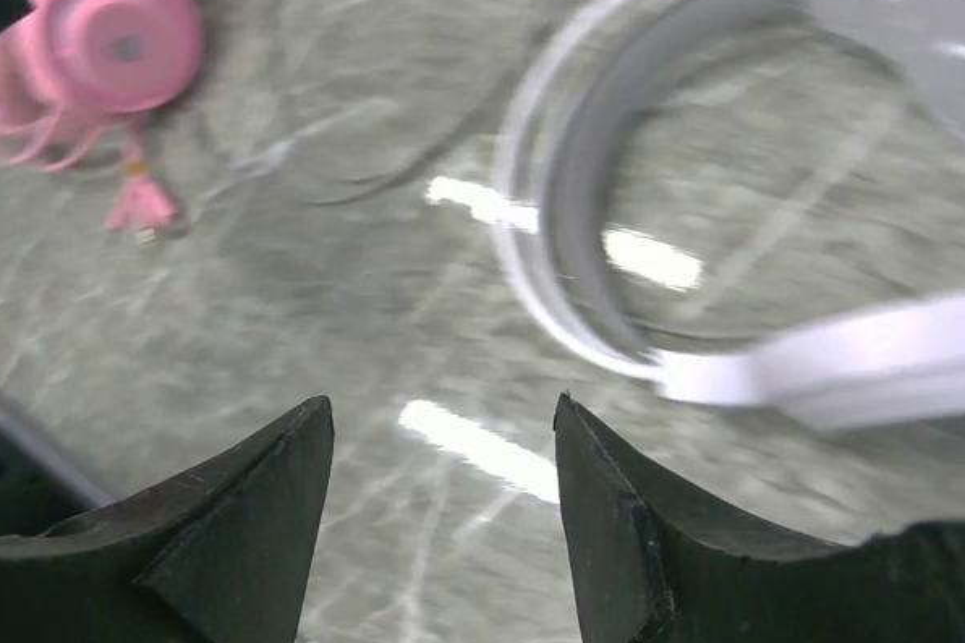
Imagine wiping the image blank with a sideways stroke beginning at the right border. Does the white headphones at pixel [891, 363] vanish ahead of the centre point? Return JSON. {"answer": "yes"}
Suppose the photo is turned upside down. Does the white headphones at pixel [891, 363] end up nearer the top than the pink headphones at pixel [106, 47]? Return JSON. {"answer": "yes"}
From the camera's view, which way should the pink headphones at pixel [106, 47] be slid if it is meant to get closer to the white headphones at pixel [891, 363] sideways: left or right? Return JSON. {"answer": "right"}
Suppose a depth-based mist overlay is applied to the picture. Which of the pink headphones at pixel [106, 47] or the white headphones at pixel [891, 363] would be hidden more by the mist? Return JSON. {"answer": "the pink headphones"}
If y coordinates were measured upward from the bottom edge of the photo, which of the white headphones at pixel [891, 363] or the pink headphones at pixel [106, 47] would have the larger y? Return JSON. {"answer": "the pink headphones"}
